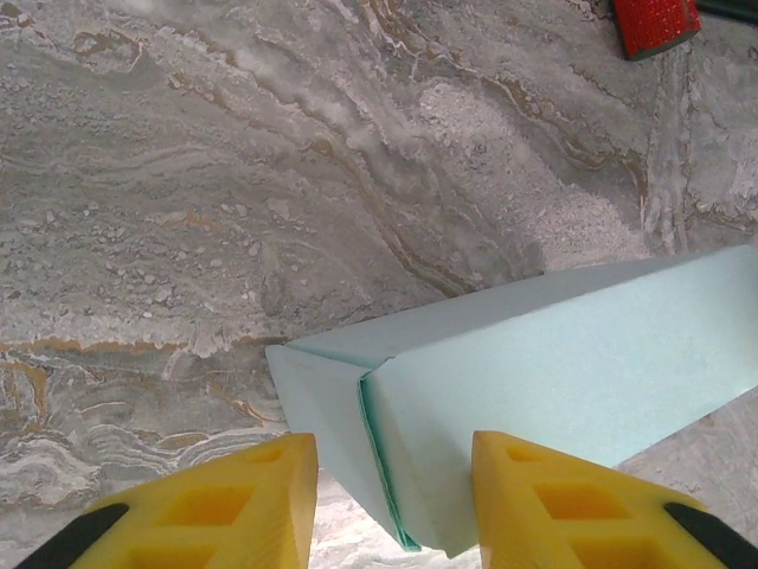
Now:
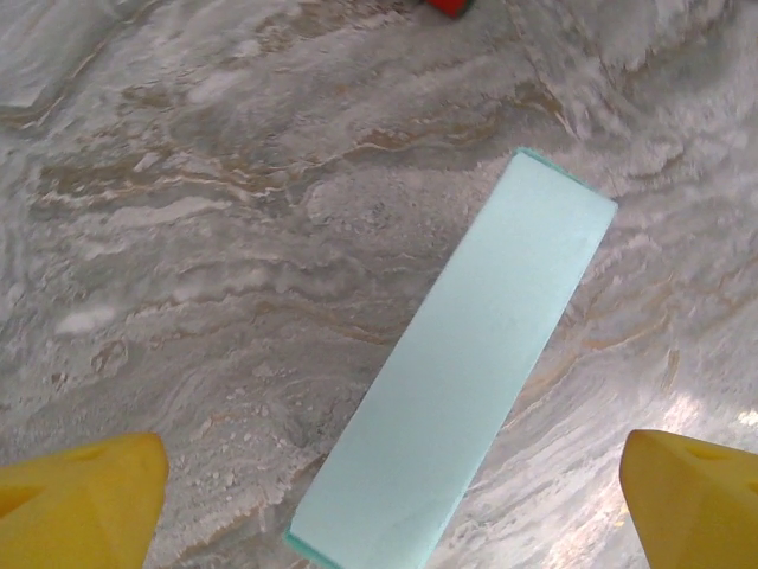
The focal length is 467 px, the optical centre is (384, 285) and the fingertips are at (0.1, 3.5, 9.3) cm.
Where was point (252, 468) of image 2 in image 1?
[198, 301]
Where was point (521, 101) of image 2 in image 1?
[626, 164]
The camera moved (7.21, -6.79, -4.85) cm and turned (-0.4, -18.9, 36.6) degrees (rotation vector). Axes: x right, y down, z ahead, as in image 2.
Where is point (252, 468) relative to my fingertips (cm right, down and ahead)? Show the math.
Same point in image 1: (198, 301)
Lens distortion: small
Without the rotation = (198, 301) rotated by (0.4, 18.9, -36.6) degrees = (393, 352)
Disparity in x = 393 - 252 = 141 px
Pixels from centre = 393 - 384 = 9 px
Depth = (focal length · move right - pixels from centre · move ahead) / disparity = (467 · 7.21 - 9 · (-4.85)) / 141 = (3367.07 - (-43.65)) / 141 = 3410.72 / 141 = 24.2 cm
Right of the camera = (x - centre x) · depth / focal length = (252 - 384) · 24.2 / 467 = -6.8 cm
Down from the camera = (y - centre y) · depth / focal length = (468 - 285) · 24.2 / 467 = 9.5 cm
From the fingertips = (right, down, depth) - fingertips = (-6.8, 9.5, 24.2) - (0.1, 3.5, 9.3) = (-6.9, 6.0, 14.9) cm
Between the fingers? no
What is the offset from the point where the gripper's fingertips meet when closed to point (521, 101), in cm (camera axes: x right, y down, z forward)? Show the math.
Same point in image 1: (626, 164)
Lens distortion: small
Without the rotation = (626, 164) rotated by (0.4, 18.9, -36.6) degrees = (692, -70)
Disparity in x = 692 - 521 = 171 px
Pixels from centre = 692 - 384 = 308 px
Depth = (focal length · move right - pixels from centre · move ahead) / disparity = (467 · 7.21 - 308 · (-4.85)) / 171 = (3367.07 - (-1493.8)) / 171 = 4860.87 / 171 = 28.4 cm
Right of the camera = (x - centre x) · depth / focal length = (521 - 384) · 28.4 / 467 = 8.3 cm
Down from the camera = (y - centre y) · depth / focal length = (101 - 285) · 28.4 / 467 = -11.2 cm
From the fingertips = (right, down, depth) - fingertips = (8.3, -11.2, 28.4) - (0.1, 3.5, 9.3) = (8.2, -14.7, 19.1) cm
Between the fingers? no
